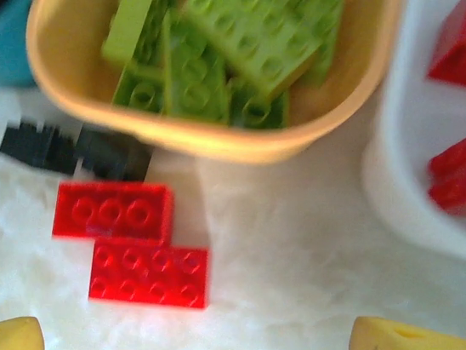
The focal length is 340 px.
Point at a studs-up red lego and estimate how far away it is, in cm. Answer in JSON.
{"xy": [161, 276], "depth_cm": 17.3}
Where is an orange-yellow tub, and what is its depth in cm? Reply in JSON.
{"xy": [67, 30], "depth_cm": 17.8}
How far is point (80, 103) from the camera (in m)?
0.15
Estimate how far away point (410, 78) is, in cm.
18.8
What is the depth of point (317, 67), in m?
0.18
